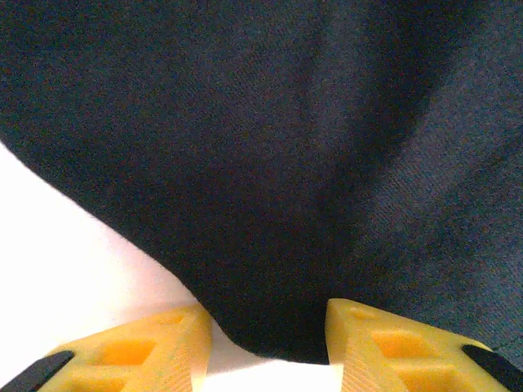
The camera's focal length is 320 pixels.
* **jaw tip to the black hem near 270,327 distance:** 0.4 cm
